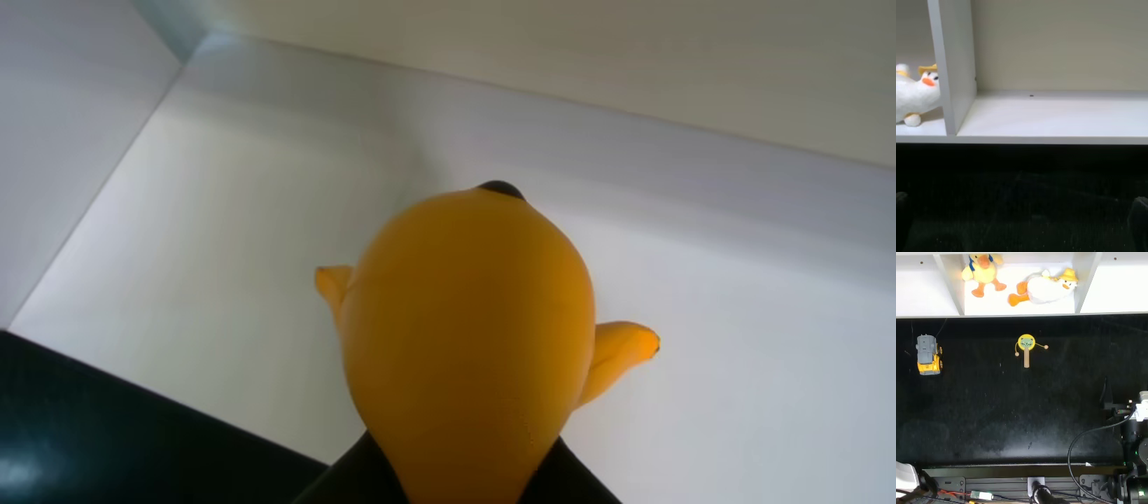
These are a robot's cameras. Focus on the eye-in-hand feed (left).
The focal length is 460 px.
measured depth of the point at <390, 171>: 22.4 centimeters.
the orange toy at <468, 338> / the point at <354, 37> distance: 21.6 centimeters.
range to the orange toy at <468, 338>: 7.3 centimeters.
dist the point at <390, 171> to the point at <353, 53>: 8.0 centimeters.
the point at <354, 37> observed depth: 24.0 centimeters.
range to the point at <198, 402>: 19.2 centimeters.
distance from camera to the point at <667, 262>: 19.2 centimeters.
